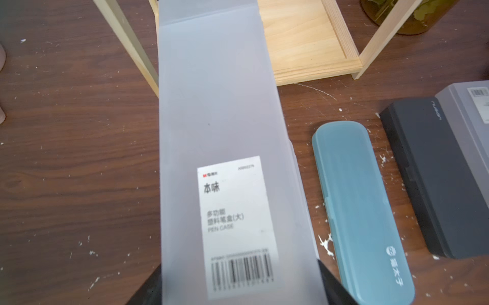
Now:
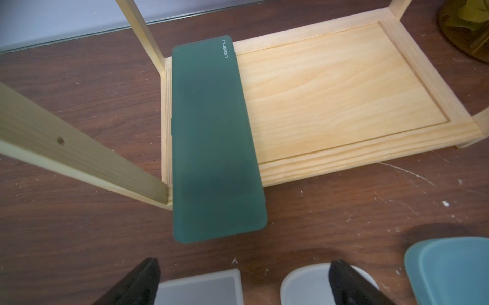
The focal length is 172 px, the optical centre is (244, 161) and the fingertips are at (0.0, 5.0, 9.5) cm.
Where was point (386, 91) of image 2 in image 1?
[314, 38]
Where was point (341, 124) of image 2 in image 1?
[283, 57]
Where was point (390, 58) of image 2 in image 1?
[320, 17]
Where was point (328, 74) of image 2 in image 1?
[279, 24]
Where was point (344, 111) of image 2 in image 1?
[286, 49]
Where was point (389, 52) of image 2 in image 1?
[320, 12]
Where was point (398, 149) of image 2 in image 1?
[314, 72]
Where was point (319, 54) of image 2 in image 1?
[274, 10]
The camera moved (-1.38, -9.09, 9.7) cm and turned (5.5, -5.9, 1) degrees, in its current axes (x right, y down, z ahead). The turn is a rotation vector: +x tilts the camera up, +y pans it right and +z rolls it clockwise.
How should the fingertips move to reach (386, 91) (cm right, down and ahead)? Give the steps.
Same point in image 1: (314, 38)
Lens distortion: small
Without the rotation = (314, 38) rotated by (-5.5, 5.9, -1) degrees = (328, 55)
Parallax in x = 328 - 386 = -58 px
Pixels from centre = 328 - 244 = 84 px
Depth = (focal length · move right - pixels from centre · move ahead) / parallax = (172 · (-1.38) - 84 · 9.7) / (-58) = (-237.36 - 814.8) / (-58) = -1052.16 / (-58) = 18.1 cm
Right of the camera ≈ 15.0 cm
Down from the camera ≈ -7.0 cm
From the fingertips = (right, down, depth) - fingertips = (15.0, -7.0, 18.1) - (0.0, 5.0, 9.5) = (15.0, -12.0, 8.6) cm
Between the fingers? no
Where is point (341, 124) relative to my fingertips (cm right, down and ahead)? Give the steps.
Same point in image 1: (283, 57)
Lens distortion: small, but non-square pixels can throw off triangulation
Depth by eye ≈ 17.7 cm
Right of the camera ≈ 10.0 cm
Down from the camera ≈ -3.6 cm
From the fingertips = (right, down, depth) - fingertips = (10.0, -3.6, 17.7) - (0.0, 5.0, 9.5) = (10.0, -8.6, 8.2) cm
Between the fingers? no
